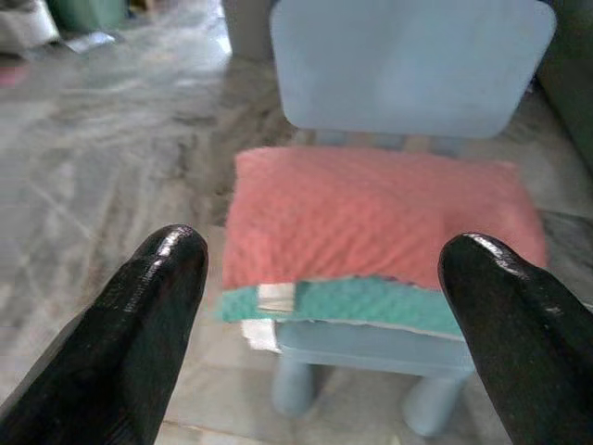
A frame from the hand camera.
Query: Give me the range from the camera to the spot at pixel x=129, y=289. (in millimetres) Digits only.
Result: 71
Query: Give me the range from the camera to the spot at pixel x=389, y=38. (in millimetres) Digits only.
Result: 531
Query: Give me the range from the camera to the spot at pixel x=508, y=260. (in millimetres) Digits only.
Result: 83
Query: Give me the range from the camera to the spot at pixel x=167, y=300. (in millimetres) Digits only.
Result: 76
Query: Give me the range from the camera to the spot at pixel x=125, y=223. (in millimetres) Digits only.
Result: 1136
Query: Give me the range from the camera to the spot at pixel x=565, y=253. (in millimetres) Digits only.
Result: 1035
